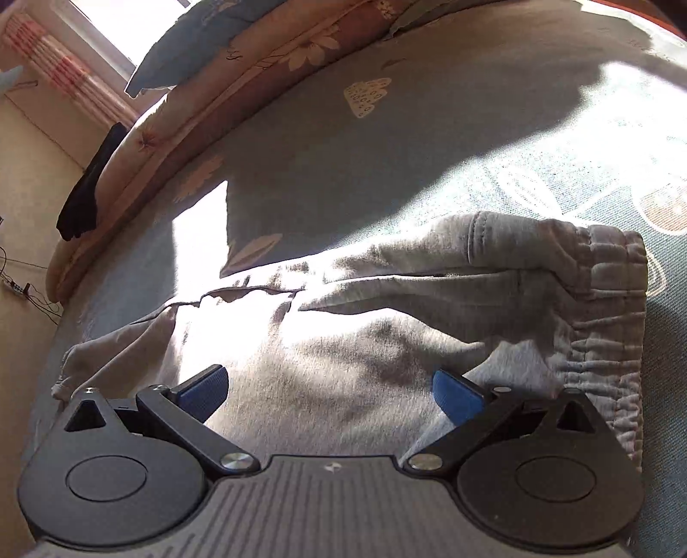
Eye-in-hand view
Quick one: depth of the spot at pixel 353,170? 28.8 centimetres
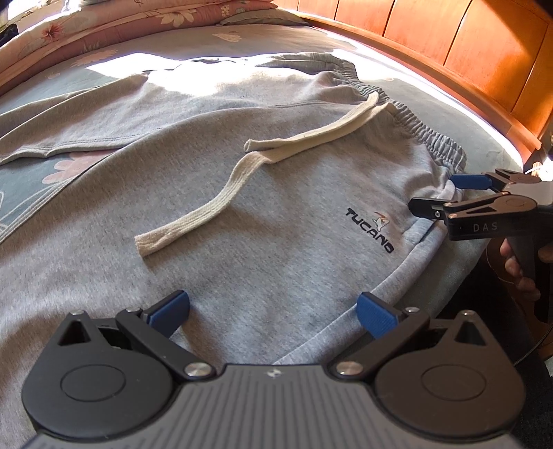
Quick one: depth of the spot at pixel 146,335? 7.3 centimetres
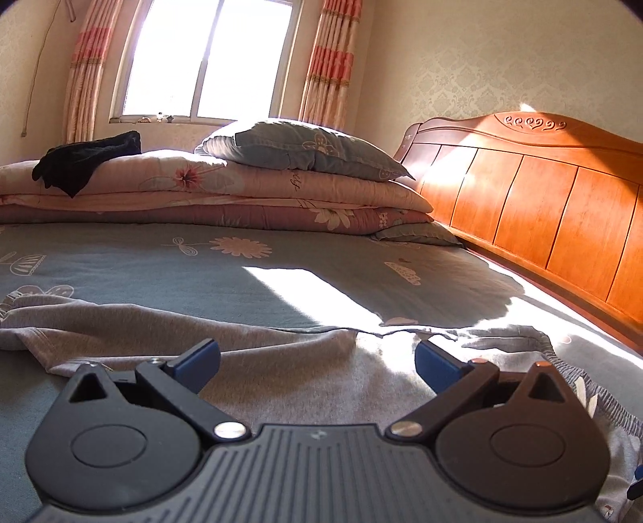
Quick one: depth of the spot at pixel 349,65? 209.7 centimetres
